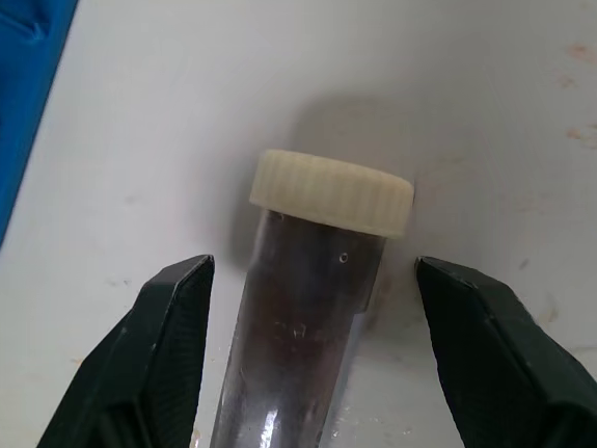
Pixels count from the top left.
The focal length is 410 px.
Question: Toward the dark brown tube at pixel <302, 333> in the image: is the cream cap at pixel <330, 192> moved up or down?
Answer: Down

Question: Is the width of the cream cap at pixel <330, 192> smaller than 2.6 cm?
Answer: Yep

